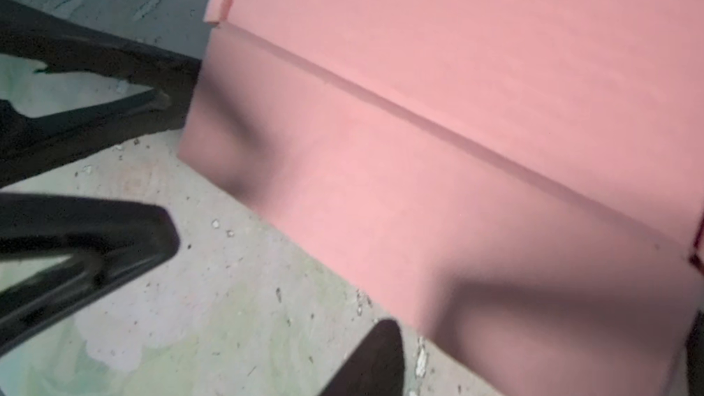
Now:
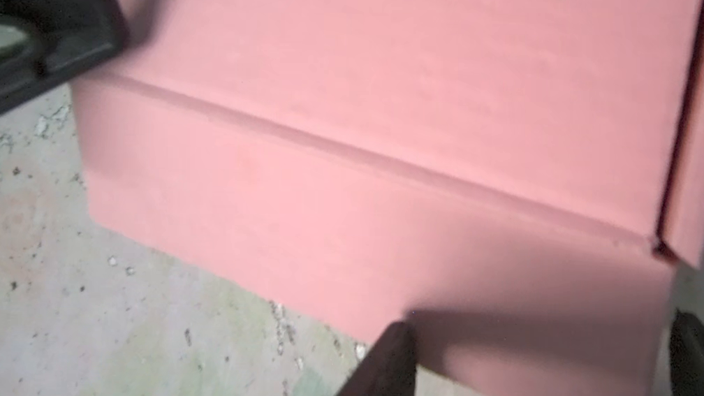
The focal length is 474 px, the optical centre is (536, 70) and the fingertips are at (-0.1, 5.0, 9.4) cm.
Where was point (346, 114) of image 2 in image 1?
[439, 99]
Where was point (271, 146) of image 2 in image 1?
[372, 112]
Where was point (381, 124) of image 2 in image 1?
[470, 109]
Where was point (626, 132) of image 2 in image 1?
[679, 153]
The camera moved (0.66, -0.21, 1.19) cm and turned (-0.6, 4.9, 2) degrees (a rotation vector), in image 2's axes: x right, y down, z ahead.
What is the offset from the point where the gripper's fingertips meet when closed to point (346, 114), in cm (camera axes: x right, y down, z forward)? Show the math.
Same point in image 1: (439, 99)
Lens distortion: small
With the camera's turn undone = (439, 99) rotated by (0.6, -4.9, -2) degrees = (397, 99)
Parallax in x = 397 - 346 = 51 px
Pixels from centre = 397 - 536 = -139 px
Depth = (focal length * move right - pixels from centre * move ahead) / parallax = (474 * 0.66 - (-139) * 1.19) / 51 = (312.84 - (-165.41)) / 51 = 478.25 / 51 = 9.4 cm
Right of the camera = (x - centre x) * depth / focal length = (346 - 536) * 9.4 / 474 = -3.8 cm
Down from the camera = (y - centre y) * depth / focal length = (114 - 70) * 9.4 / 474 = 0.9 cm
From the fingertips = (right, down, depth) - fingertips = (-3.8, 0.9, 9.4) - (-0.1, 5.0, 9.4) = (-3.7, -4.1, 0.0) cm
If I closed now, would that point be between the fingertips? no
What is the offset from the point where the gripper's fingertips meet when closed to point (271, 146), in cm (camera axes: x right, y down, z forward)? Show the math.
Same point in image 1: (372, 112)
Lens distortion: small
With the camera's turn undone = (372, 112) rotated by (0.6, -4.9, -2) degrees = (327, 115)
Parallax in x = 327 - 271 = 56 px
Pixels from centre = 327 - 536 = -209 px
Depth = (focal length * move right - pixels from centre * move ahead) / parallax = (474 * 0.66 - (-209) * 1.19) / 56 = (312.84 - (-248.71)) / 56 = 561.55 / 56 = 10.0 cm
Right of the camera = (x - centre x) * depth / focal length = (271 - 536) * 10.0 / 474 = -5.6 cm
Down from the camera = (y - centre y) * depth / focal length = (146 - 70) * 10.0 / 474 = 1.6 cm
From the fingertips = (right, down, depth) - fingertips = (-5.6, 1.6, 10.0) - (-0.1, 5.0, 9.4) = (-5.5, -3.4, 0.6) cm
If I closed now, would that point be between the fingertips? no
